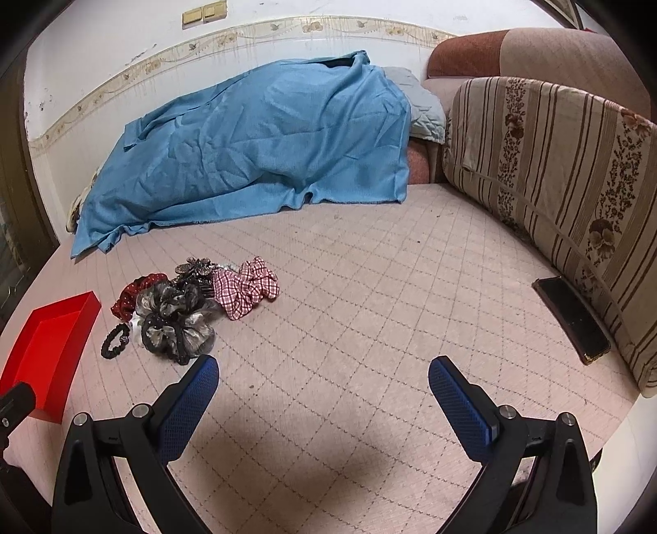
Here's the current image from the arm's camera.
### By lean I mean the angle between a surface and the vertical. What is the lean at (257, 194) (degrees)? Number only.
46

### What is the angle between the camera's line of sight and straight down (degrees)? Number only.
54

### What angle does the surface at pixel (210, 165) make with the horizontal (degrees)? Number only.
81

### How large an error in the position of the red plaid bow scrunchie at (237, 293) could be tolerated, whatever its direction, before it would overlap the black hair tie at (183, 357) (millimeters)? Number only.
57

